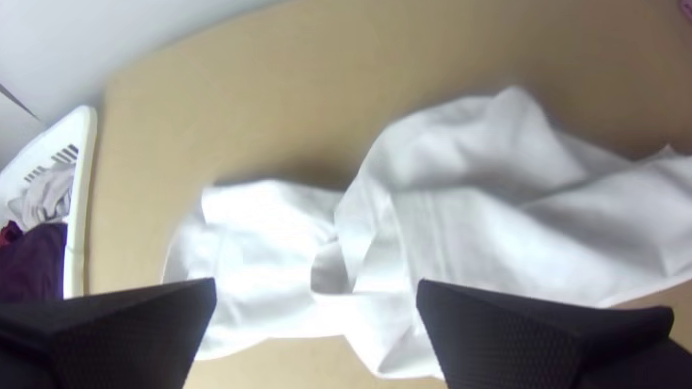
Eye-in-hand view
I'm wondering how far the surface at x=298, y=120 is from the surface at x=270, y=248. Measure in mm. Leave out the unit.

136

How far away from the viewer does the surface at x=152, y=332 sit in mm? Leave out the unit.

65

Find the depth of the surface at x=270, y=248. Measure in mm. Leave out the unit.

264

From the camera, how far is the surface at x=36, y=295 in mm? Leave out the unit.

409

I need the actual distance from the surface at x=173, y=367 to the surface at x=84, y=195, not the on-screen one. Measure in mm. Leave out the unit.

383

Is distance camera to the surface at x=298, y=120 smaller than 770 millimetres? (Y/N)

Y.

